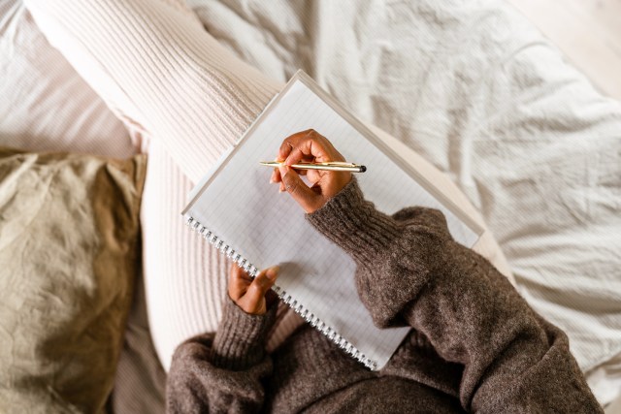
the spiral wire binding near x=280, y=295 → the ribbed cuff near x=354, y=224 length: 5.8 inches
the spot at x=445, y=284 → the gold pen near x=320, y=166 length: 8.6 inches
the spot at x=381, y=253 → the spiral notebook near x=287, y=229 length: 5.0 inches
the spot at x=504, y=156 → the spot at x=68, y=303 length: 27.9 inches
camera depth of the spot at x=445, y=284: 32.7 inches
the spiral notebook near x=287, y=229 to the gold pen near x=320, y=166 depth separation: 5.0 inches
